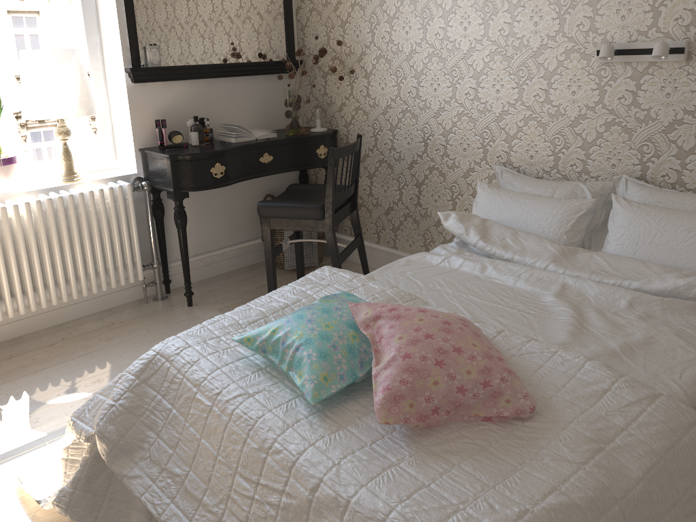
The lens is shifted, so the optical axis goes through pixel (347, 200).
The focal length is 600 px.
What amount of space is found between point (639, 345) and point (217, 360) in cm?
111

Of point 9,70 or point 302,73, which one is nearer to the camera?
point 9,70

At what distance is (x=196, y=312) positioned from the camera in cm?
310

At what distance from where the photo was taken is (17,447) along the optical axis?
207cm

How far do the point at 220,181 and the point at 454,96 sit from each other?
49.2 inches

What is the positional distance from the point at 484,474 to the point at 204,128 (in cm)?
255

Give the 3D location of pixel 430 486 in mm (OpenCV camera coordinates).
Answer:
(150, 518, 1087)

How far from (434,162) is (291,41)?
128cm

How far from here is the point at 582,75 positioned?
2.45 m

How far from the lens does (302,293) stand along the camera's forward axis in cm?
190

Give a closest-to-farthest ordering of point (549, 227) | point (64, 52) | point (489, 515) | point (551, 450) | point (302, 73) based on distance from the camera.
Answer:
point (489, 515) → point (551, 450) → point (549, 227) → point (64, 52) → point (302, 73)

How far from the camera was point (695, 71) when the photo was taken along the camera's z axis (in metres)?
2.15

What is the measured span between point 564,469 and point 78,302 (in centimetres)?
266

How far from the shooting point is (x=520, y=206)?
2.42 m

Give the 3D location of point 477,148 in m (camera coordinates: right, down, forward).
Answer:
(0.63, -0.25, 2.91)

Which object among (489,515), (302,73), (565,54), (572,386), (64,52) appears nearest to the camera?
(489,515)

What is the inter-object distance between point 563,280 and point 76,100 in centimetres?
232

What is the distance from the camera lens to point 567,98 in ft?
8.27

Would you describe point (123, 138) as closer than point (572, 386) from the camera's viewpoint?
No

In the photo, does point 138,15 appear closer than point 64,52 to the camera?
No

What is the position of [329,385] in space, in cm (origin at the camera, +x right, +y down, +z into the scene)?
(-4, 41, 134)

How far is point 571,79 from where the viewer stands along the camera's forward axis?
2492mm

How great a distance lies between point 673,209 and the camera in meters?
2.05
